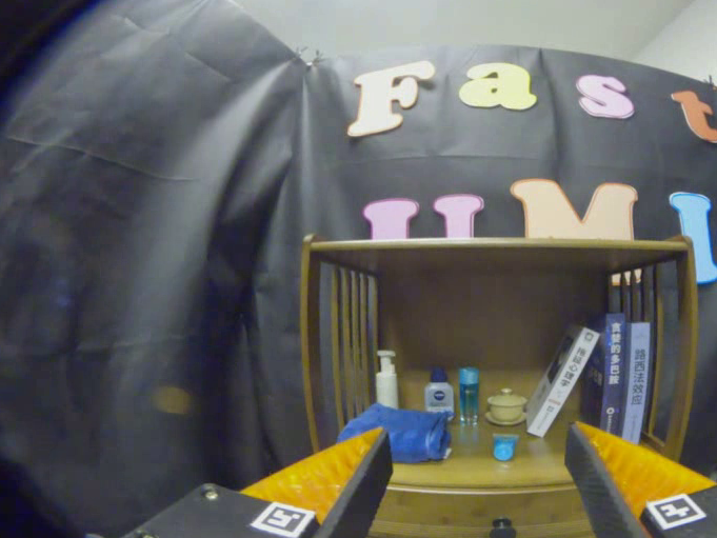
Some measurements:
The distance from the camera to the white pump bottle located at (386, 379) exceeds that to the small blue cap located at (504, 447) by 9.6 inches.
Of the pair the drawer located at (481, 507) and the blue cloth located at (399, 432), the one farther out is the blue cloth.
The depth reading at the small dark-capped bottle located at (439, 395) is 26.4 inches.
